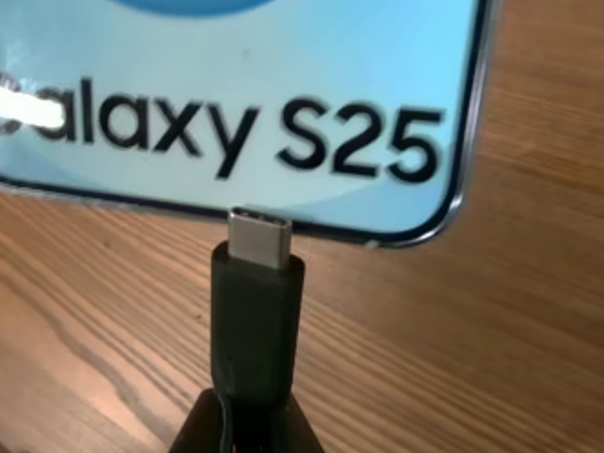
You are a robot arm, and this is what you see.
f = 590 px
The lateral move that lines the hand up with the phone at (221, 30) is 0.3 cm left.
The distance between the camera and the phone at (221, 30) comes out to 7.0 cm.
